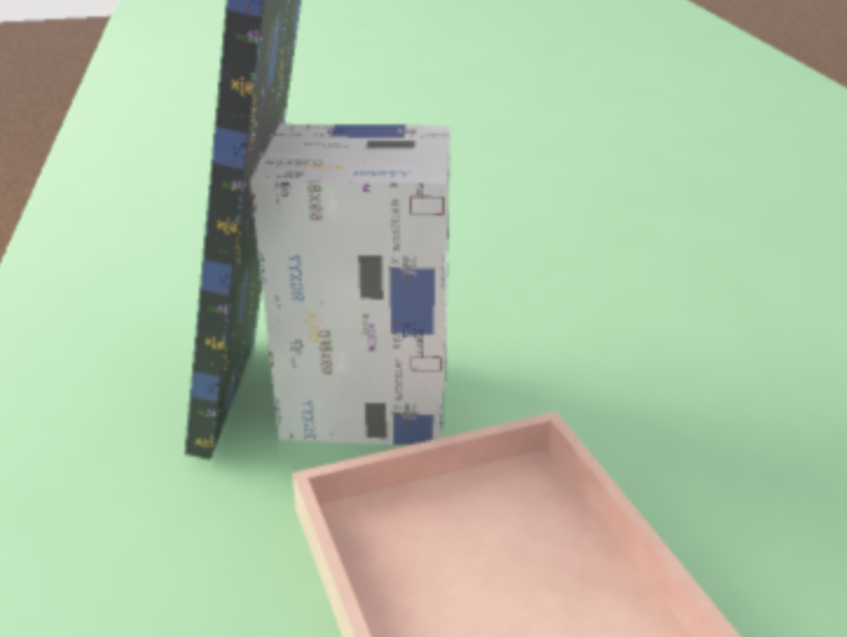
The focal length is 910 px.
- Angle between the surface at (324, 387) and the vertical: 0 deg
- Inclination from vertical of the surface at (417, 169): 90 deg
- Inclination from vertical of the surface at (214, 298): 0 deg
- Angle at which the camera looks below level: 32 deg
